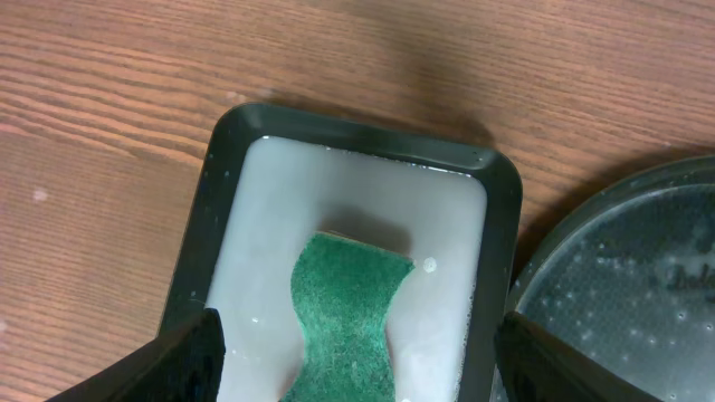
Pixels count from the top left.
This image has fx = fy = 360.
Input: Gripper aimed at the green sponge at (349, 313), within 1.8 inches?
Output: no
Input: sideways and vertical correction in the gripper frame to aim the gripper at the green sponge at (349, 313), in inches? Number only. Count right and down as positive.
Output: (-0.2, 3.0)
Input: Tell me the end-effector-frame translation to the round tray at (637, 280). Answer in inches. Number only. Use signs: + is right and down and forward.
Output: (7.3, 3.2, 4.8)
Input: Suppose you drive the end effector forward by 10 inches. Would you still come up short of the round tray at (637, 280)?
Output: no
